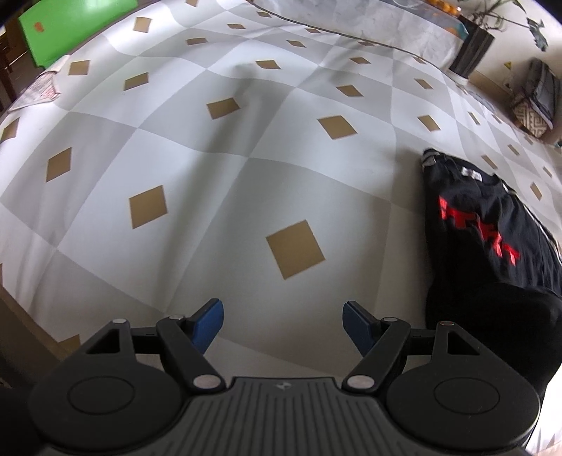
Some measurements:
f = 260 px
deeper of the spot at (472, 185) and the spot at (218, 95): spot at (218, 95)
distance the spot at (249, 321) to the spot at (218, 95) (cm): 34
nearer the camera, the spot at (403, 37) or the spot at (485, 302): spot at (485, 302)
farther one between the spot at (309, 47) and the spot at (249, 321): spot at (309, 47)
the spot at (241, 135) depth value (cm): 30
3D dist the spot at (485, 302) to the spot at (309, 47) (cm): 66
